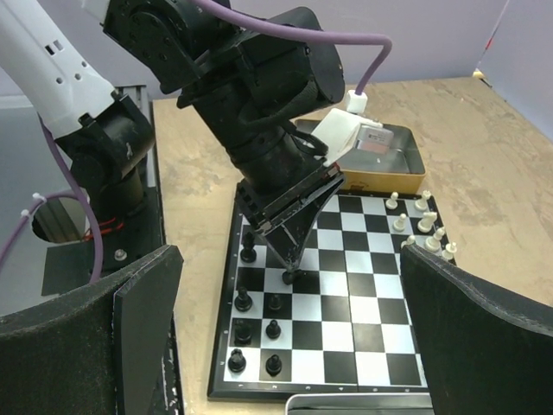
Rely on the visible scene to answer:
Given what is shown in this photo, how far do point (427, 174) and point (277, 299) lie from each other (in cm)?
34.1

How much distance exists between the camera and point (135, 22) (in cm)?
25.6

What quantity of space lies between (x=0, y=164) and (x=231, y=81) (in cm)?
43.6

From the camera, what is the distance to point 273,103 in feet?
0.910

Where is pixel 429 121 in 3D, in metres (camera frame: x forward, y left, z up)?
(0.690, -0.286, 0.161)

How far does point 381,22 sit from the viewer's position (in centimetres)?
71.4

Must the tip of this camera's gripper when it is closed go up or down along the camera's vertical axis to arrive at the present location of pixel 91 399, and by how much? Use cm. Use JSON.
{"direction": "down", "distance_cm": 2.5}

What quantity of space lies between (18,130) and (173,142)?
232 millimetres

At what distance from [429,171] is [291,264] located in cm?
32.5

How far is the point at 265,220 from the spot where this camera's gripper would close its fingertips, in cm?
18.8

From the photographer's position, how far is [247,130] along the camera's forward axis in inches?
11.81

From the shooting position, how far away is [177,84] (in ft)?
0.910

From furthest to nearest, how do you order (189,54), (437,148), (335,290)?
(437,148) > (335,290) > (189,54)

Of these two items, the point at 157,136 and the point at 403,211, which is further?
the point at 157,136

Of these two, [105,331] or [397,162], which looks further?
[397,162]

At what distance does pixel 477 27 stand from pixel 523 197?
0.425 m

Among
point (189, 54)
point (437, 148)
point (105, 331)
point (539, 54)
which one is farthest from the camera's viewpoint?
point (539, 54)

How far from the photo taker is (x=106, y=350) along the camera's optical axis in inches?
3.60

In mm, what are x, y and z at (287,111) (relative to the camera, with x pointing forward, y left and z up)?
(278, -8, 70)

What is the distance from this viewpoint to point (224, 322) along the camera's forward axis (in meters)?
0.389

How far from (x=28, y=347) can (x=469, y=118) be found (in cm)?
78.9

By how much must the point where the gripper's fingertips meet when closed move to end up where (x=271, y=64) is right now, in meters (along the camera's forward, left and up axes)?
(0.114, 0.008, 0.117)

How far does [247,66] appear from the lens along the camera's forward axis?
0.873 feet

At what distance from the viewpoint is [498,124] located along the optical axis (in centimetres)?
70.1

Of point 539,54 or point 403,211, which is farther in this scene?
point 539,54

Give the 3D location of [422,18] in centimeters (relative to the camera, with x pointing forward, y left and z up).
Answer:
(73.1, -28.9, 37.4)

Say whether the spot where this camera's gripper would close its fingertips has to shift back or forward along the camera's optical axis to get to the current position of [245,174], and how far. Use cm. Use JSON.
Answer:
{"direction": "forward", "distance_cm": 19.0}
